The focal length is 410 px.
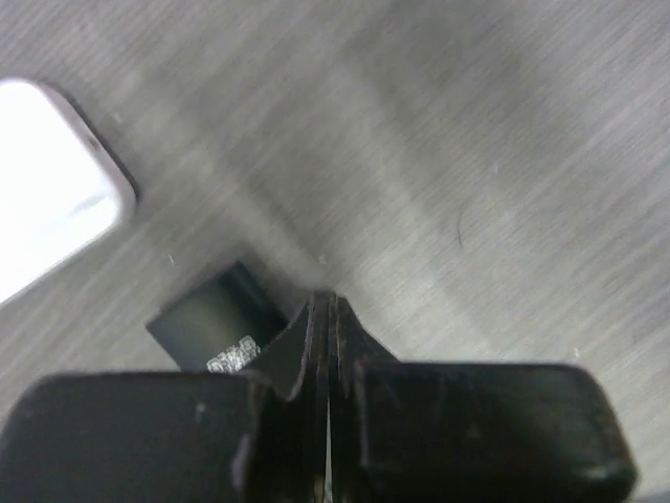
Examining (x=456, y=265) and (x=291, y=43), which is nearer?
(x=291, y=43)

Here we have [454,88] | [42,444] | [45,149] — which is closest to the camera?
[42,444]

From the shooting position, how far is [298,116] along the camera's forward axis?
0.455 ft

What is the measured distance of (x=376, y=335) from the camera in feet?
0.523

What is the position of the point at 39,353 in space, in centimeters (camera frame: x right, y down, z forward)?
(-11.0, 3.7, 15.1)

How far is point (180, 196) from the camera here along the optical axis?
0.142m

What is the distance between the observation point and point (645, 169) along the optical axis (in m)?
0.152

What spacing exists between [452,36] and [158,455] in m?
0.148

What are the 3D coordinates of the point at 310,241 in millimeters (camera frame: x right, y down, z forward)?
(-9, -4, 149)

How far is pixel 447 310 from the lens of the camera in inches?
6.27

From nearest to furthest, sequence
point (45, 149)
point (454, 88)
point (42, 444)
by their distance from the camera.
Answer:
1. point (42, 444)
2. point (45, 149)
3. point (454, 88)

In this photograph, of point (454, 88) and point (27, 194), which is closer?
point (27, 194)

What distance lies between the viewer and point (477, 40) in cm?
13.8

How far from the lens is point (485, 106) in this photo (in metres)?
0.143

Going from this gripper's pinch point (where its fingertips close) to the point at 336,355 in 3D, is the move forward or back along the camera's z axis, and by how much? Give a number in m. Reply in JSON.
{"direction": "back", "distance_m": 0.059}

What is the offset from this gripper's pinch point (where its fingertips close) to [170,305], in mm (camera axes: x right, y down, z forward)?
(-57, 1, 1)

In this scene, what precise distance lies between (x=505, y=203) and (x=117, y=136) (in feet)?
0.451

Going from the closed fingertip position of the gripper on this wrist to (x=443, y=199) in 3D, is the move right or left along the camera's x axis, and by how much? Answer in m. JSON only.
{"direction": "right", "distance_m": 0.042}

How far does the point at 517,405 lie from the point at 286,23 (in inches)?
5.31

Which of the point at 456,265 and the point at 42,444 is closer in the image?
the point at 42,444

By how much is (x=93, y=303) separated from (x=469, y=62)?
0.157 m

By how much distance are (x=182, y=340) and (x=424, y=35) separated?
13.0 cm

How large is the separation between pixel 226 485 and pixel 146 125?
0.134 meters

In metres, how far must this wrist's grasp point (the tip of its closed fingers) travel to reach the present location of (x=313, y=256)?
0.018

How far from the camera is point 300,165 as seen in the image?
0.143m

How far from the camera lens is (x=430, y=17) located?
0.442ft

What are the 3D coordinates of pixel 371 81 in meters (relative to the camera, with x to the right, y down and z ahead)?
(0.012, -0.058, 0.138)
